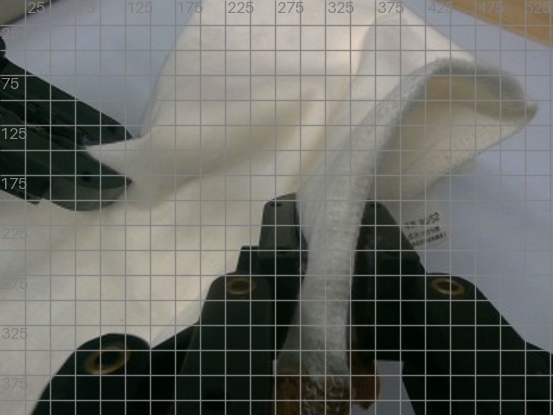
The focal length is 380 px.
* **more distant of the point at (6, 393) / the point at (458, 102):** the point at (6, 393)
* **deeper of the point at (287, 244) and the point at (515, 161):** the point at (515, 161)
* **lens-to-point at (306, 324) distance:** 77 mm
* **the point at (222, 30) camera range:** 135 mm
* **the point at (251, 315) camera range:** 61 mm
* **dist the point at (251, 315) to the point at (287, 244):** 21 mm
